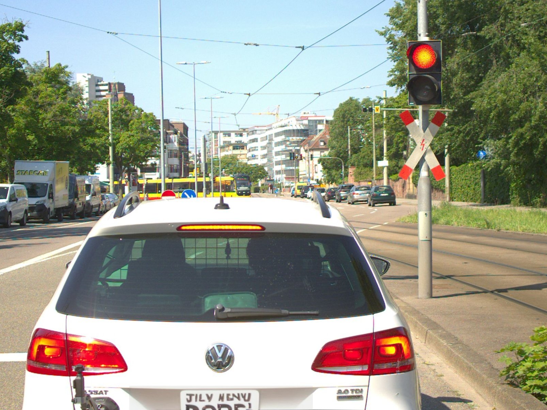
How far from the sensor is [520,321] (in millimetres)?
11634

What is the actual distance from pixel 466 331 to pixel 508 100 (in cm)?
4259

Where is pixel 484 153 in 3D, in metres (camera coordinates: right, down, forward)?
(10.75, -2.58, 59.86)

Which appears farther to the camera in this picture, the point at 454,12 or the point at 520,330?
the point at 454,12

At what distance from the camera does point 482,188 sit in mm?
73269

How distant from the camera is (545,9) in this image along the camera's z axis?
52580 millimetres

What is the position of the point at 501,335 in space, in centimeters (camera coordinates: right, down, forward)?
(203, 116, 1049)

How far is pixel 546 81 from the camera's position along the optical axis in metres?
52.1

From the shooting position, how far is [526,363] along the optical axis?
26.2ft

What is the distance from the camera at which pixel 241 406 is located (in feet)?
14.6

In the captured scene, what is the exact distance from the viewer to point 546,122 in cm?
5124

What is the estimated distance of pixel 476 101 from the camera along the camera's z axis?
61.9 metres

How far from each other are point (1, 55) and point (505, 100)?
23.4 meters

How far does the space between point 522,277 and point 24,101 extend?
42.4 metres

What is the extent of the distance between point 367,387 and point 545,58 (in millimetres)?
50831

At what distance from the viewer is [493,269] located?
18.7 metres

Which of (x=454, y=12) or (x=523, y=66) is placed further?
(x=454, y=12)

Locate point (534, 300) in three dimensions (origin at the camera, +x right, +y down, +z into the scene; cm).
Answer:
(301, 109, 1354)

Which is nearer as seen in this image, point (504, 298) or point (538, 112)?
point (504, 298)

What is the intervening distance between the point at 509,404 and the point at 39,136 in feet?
217

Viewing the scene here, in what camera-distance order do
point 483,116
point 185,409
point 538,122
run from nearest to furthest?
1. point 185,409
2. point 538,122
3. point 483,116

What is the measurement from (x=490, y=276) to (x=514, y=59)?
1567 inches

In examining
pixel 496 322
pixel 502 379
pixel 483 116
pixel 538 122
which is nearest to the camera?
pixel 502 379
